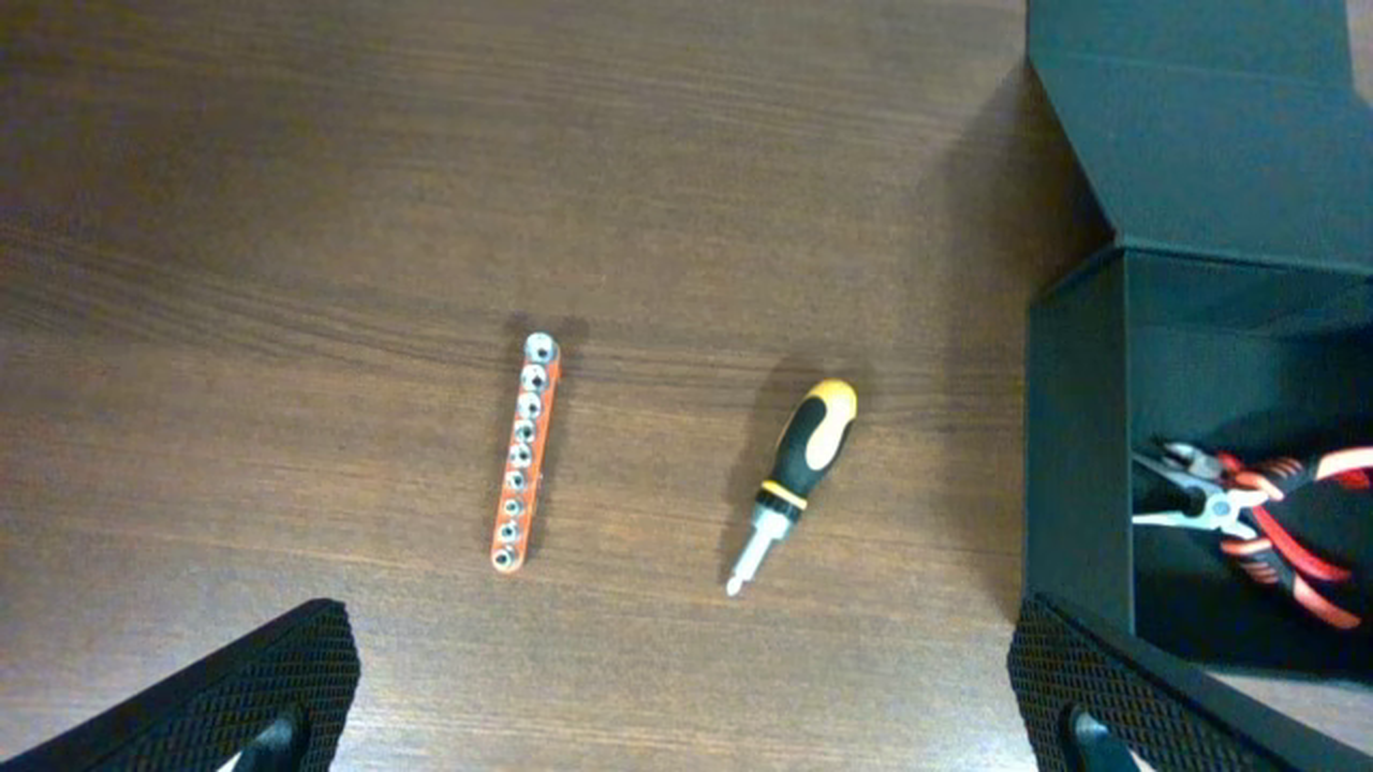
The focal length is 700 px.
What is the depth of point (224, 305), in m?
0.38
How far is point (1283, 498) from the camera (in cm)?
37.3
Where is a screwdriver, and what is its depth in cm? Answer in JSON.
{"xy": [822, 419], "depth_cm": 34.5}
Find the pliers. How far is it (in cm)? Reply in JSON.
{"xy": [1236, 485], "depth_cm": 35.5}
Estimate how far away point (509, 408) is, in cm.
37.2
